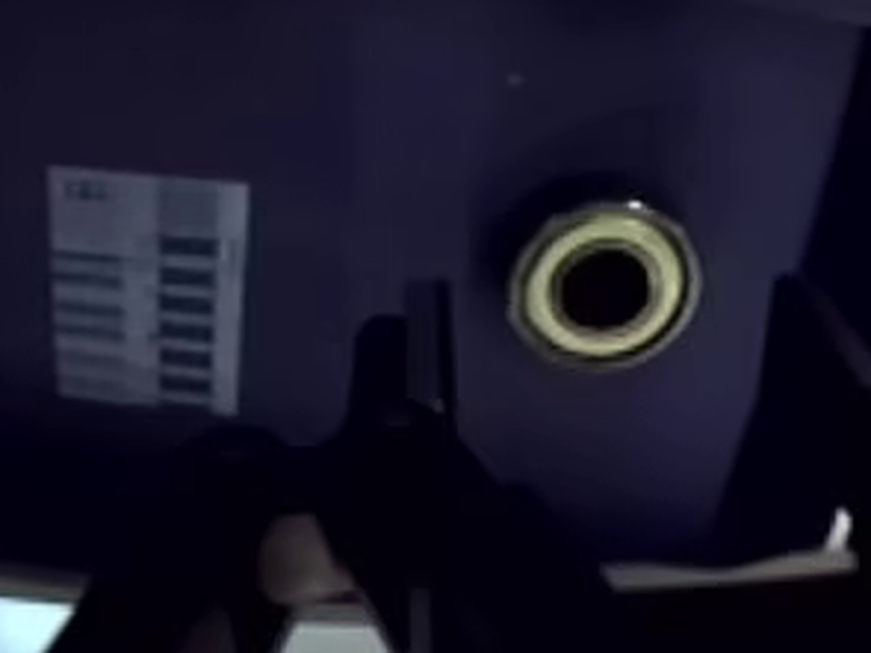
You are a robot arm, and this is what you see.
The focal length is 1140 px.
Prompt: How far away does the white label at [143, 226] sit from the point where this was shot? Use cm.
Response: The white label at [143, 226] sits about 20 centimetres away.

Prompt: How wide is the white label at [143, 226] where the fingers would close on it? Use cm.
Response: Maybe 4 centimetres.

